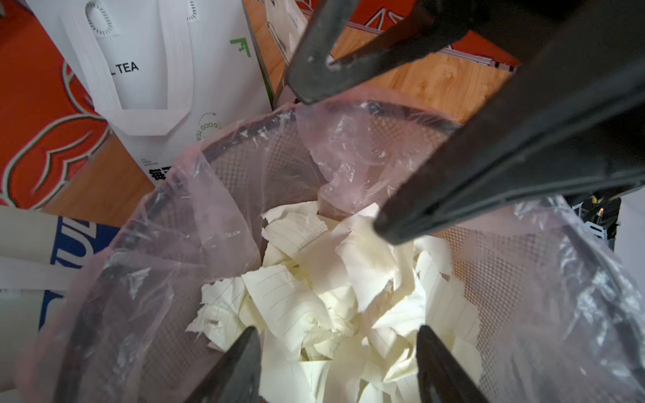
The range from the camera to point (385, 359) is 7.0 inches.
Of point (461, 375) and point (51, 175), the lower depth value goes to point (461, 375).
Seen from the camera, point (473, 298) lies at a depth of 7.3 inches.
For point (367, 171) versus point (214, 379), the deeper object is point (367, 171).
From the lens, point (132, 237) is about 5.3 inches away.
